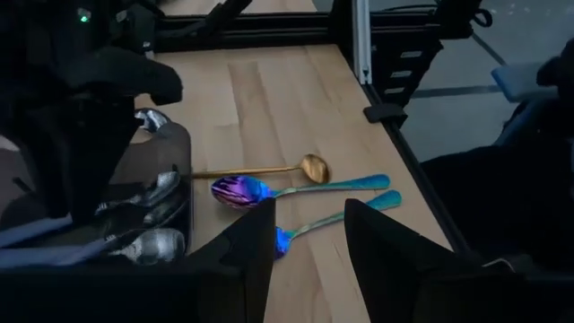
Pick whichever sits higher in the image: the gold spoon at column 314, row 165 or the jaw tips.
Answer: the gold spoon at column 314, row 165
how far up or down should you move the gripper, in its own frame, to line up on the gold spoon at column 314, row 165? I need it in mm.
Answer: down by 61 millimeters
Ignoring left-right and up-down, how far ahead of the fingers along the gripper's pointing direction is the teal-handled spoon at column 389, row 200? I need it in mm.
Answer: about 198 millimeters
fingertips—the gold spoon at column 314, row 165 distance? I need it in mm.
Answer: about 228 millimeters
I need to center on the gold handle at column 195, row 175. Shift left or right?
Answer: left
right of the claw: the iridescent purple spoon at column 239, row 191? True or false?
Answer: false
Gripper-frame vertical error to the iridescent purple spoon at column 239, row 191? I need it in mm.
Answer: down by 68 millimeters
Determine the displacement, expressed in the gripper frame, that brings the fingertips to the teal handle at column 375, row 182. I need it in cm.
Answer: right by 9.1 centimeters / down by 8.1 centimeters / forward by 21.7 centimeters
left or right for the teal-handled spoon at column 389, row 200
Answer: right
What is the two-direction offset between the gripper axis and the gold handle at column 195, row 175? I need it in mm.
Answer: left by 114 millimeters / down by 66 millimeters
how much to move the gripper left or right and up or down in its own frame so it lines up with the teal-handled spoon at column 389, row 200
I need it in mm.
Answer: right by 103 millimeters / down by 95 millimeters
